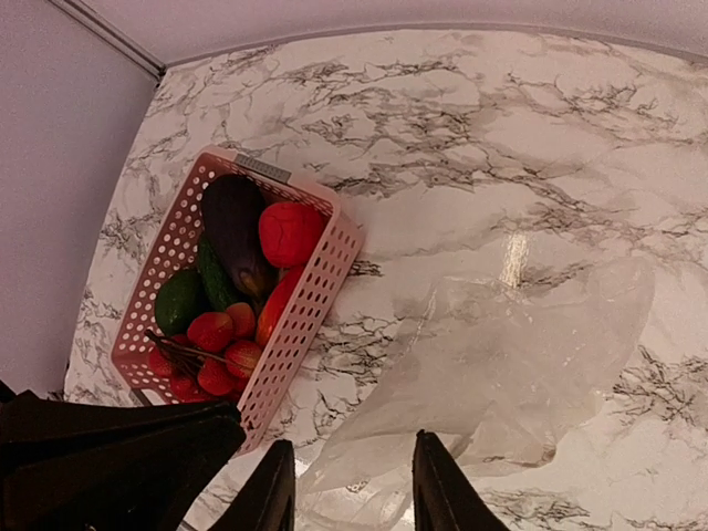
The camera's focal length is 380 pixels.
Prompt: Between the spot at (69, 184) and the spot at (235, 118), what's closest to the camera?
Response: the spot at (235, 118)

Prompt: How much distance separates the camera from the spot at (148, 35), in cm?
Response: 59.5cm

Prompt: camera to the spot at (75, 373) longer than camera to the spot at (287, 153)? (yes/no)
Response: yes

Prompt: Let me know the depth of the spot at (87, 420). Report lengths in cm.
Response: 9.1cm

Prompt: Estimate the camera's range to the spot at (195, 300). Report lengths in cm.
Response: 40.6cm

